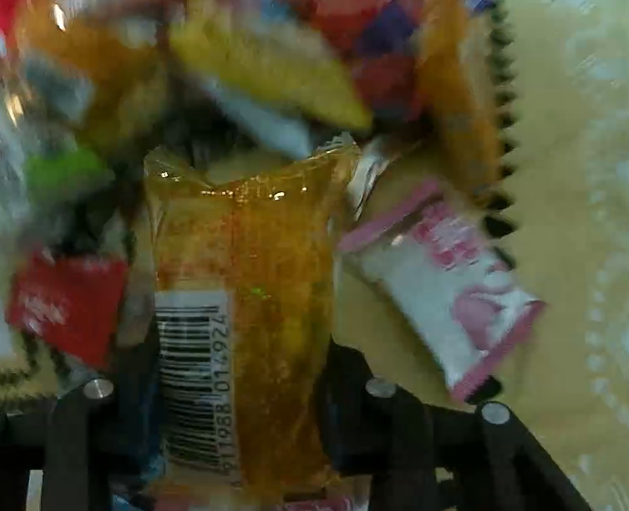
The picture puts the point at x=312, y=79 at a depth of 5.8 inches.
Measured from the camera, the point at x=105, y=127 is 6.5 inches away.
By my estimate, the point at x=120, y=231 is 6.8 inches from the camera.
The distance from the camera to the point at x=355, y=369 is 3.8 inches.
By my estimate, the point at x=158, y=228 is 3.9 inches from the camera.
The Euclidean distance from the point at x=508, y=189 to the point at x=355, y=369 measures 5.3 inches.
From where the picture was taken, the point at x=508, y=189 is about 7.0 inches away.
The distance between the lens and the point at x=437, y=33 is 5.1 inches.
